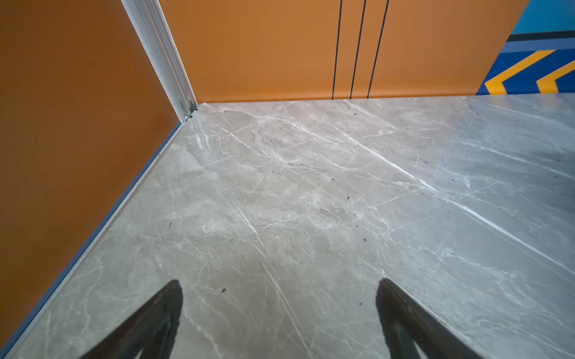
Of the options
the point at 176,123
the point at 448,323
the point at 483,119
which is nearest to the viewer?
the point at 448,323

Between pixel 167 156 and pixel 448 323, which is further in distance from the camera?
pixel 167 156

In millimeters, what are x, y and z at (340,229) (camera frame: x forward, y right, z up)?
(220, 64, -54)

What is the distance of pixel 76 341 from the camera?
175mm

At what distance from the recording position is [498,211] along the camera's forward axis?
8.49 inches

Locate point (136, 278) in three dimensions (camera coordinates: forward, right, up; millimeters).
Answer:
(206, -149, -98)

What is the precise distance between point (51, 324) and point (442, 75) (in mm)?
641

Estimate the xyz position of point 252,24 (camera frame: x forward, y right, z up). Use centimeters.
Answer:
(37.4, -5.5, 26.6)

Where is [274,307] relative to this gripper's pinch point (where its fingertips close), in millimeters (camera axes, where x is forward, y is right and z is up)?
(83, -6, -57)

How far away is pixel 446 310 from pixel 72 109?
0.460 metres

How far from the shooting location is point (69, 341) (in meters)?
0.175

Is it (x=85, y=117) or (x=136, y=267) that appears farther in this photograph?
(x=85, y=117)

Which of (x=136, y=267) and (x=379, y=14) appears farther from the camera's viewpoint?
(x=379, y=14)

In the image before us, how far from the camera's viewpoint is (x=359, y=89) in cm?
42.9

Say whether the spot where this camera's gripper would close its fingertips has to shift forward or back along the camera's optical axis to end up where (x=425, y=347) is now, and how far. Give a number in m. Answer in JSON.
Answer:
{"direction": "back", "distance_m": 0.028}

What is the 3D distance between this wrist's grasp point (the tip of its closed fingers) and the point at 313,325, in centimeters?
10.0

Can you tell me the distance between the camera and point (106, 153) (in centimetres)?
30.8

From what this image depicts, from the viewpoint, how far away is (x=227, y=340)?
0.165 metres

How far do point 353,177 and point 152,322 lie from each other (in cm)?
24.6

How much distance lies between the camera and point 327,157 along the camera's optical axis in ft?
0.983

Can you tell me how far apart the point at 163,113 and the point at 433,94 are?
0.566 metres

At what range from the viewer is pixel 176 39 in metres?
0.409

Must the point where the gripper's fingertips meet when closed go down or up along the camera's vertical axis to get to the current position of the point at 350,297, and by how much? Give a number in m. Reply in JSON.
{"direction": "down", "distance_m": 0.048}

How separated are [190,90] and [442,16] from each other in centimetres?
50.3

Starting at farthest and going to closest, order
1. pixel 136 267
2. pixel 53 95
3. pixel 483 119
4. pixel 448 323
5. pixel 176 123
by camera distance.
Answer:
1. pixel 176 123
2. pixel 483 119
3. pixel 53 95
4. pixel 136 267
5. pixel 448 323

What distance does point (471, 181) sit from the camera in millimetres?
244

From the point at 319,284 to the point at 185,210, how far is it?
0.183 m
